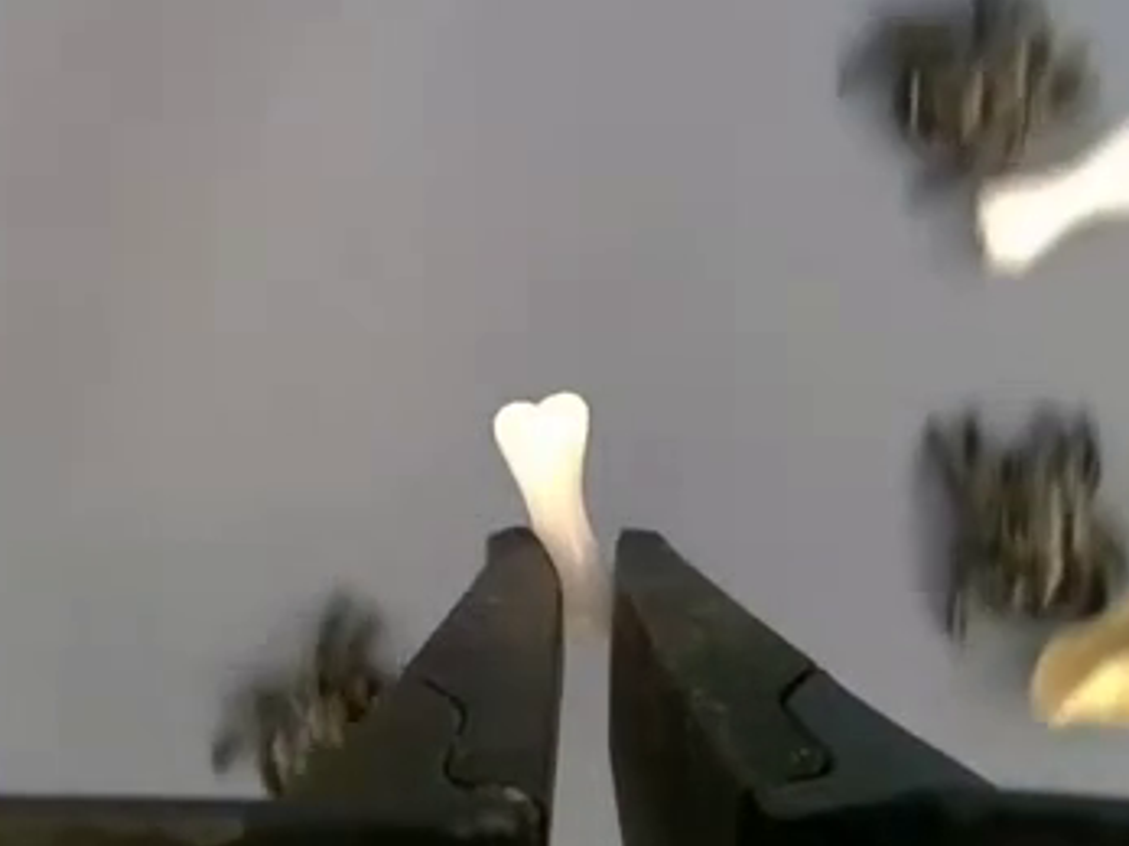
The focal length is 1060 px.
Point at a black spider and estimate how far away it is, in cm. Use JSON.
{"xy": [1042, 564], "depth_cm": 13.7}
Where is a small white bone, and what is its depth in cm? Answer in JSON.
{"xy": [1114, 183], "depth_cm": 13.7}
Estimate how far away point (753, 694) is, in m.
0.07
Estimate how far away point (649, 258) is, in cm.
14.1
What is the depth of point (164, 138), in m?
0.14
